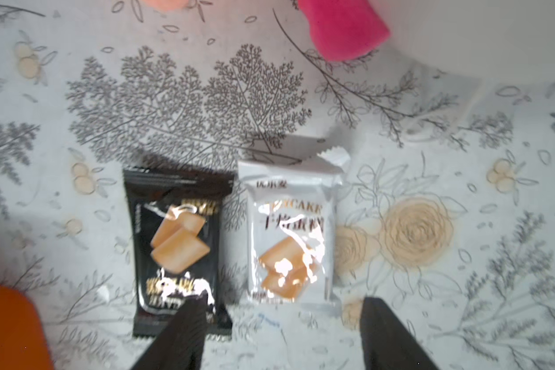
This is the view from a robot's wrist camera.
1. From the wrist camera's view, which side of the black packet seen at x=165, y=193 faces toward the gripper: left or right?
right
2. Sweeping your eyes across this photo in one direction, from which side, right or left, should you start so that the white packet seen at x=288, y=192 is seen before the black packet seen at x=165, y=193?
right
